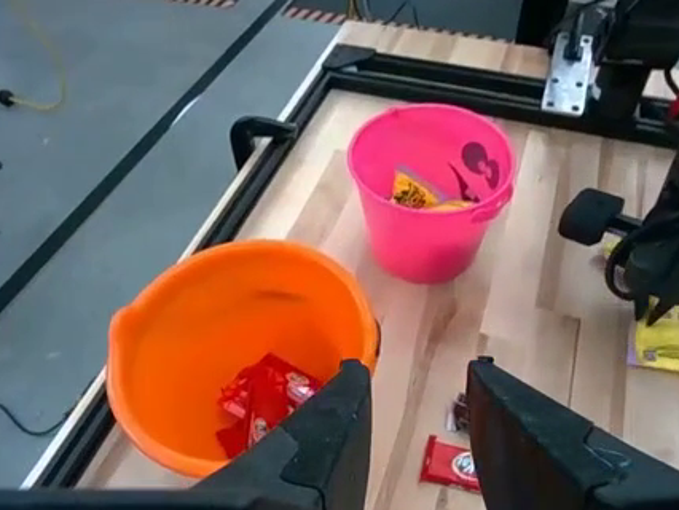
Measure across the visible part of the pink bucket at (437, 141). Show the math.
Actual span: about 16.6 cm
Opposite edges: (416, 106), (461, 272)
Span in pixels = sqrt((461 - 416)^2 + (272 - 106)^2) = 172 px
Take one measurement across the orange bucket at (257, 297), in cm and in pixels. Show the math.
Actual span: about 16.6 cm
Opposite edges: (116, 419), (345, 270)
Span in pixels = sqrt((345 - 116)^2 + (419 - 270)^2) = 273 px
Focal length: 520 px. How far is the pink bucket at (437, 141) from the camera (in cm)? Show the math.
Depth = focal length * actual span / span in pixels = 520 * 16.6 / 172 = 50.2 cm
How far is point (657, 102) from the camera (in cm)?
64.2
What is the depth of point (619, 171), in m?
0.601
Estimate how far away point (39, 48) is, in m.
2.420
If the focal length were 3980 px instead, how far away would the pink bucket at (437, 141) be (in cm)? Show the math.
Depth = focal length * actual span / span in pixels = 3980 * 16.6 / 172 = 384.1 cm
